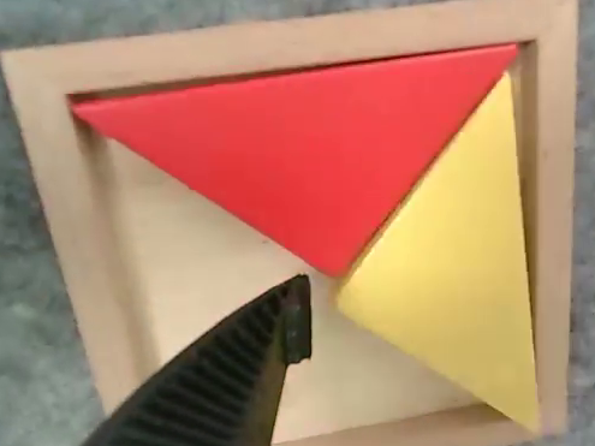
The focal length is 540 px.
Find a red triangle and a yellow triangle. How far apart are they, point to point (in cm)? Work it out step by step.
Red triangle: at (308, 154), depth ~ 12.0 cm
Yellow triangle: at (451, 280), depth ~ 13.6 cm
Offset across the image ~ 4.6 cm
Depth offset = 13.6 - 12.0 = 1.6 cm
Distance = sqrt(offset across the image**2 + depth offset**2) = sqrt(4.6**2 + 1.6**2) = 4.9 cm
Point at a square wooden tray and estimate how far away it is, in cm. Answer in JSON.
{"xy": [72, 233], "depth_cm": 11.8}
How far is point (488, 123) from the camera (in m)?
0.125
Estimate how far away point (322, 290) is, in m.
0.141
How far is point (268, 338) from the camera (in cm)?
10.1
